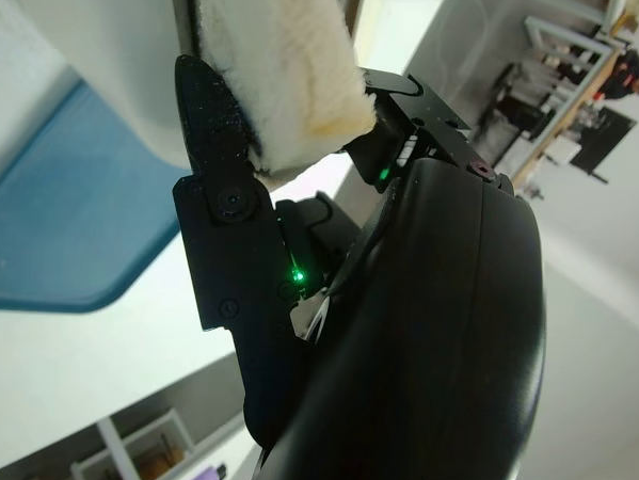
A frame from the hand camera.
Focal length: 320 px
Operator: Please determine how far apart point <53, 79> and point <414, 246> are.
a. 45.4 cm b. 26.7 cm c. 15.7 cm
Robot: b.
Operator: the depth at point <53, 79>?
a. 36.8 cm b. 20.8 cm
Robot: b.
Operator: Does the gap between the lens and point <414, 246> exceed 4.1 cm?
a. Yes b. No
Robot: a.
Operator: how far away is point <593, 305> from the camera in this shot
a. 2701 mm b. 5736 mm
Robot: a.
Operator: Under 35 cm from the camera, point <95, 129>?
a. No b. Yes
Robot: b.
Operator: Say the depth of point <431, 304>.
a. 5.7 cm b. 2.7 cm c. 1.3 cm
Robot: a.
